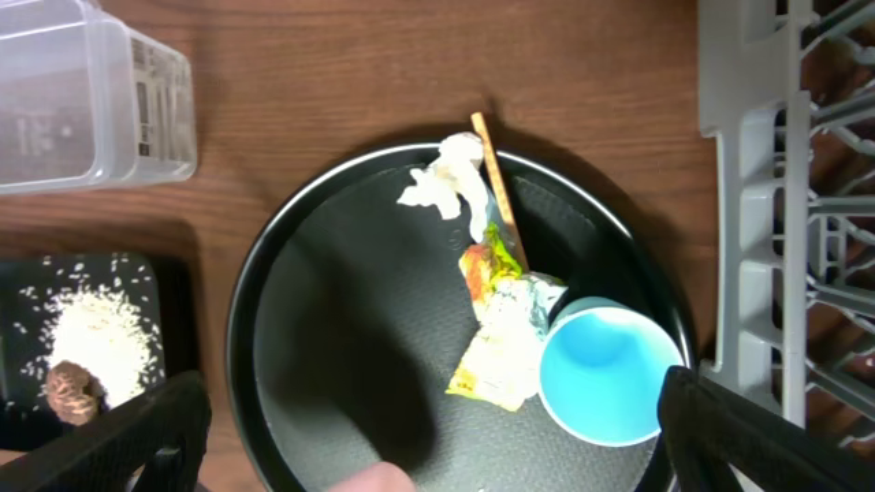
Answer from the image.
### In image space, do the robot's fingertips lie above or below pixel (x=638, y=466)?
above

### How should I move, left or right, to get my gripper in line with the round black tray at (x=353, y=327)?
left

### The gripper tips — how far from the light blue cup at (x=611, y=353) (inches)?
9.9

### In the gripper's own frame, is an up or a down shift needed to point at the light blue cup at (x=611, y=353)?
down

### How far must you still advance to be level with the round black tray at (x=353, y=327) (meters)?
0.231

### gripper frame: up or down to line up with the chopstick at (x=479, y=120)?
up

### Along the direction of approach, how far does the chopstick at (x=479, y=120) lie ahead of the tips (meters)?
0.236

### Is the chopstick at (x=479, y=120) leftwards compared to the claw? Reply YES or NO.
NO

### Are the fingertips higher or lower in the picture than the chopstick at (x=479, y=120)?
lower

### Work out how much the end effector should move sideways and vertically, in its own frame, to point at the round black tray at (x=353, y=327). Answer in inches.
2.7 to the left, 5.6 down

